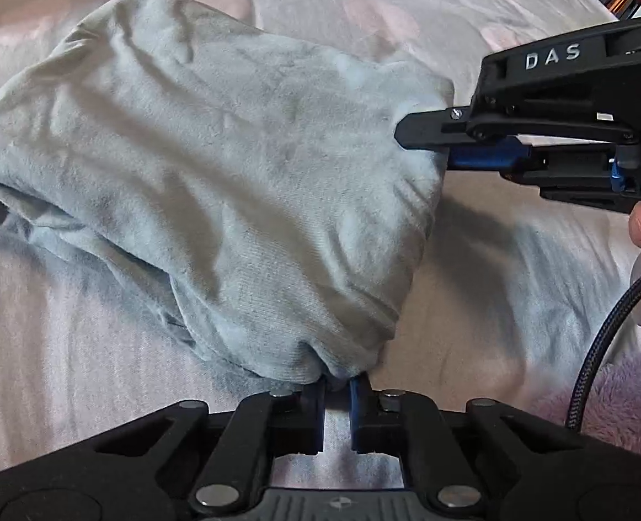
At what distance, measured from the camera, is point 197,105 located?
0.574 ft

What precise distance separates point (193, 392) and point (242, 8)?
282mm

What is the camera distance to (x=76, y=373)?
0.470ft

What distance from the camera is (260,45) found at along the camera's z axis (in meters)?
0.207

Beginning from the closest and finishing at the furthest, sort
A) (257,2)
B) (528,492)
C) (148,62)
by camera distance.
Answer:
(528,492) < (148,62) < (257,2)

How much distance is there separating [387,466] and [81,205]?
15.5 centimetres

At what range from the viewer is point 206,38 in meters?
0.200

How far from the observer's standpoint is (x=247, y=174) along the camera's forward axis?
16.2cm

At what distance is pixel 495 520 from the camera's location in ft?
0.164

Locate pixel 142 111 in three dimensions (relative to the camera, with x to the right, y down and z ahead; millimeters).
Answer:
(-80, -67, 163)

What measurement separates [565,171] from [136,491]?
0.638 ft

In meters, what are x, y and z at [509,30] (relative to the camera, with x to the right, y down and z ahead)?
(0.211, -0.265, 0.380)

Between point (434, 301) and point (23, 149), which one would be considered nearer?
point (23, 149)

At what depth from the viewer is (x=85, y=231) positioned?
0.136m

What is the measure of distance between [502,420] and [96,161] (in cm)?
15.6

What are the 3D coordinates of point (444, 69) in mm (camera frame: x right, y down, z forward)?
(98, -154, 296)

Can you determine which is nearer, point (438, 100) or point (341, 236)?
point (341, 236)

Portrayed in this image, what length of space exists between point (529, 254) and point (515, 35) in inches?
12.12

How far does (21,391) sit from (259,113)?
0.537ft

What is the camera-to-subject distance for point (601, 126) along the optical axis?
12.1 centimetres

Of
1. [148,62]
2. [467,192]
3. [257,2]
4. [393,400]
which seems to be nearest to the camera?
[393,400]

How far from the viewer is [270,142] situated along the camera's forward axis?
6.90 inches

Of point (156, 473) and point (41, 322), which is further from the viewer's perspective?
point (41, 322)
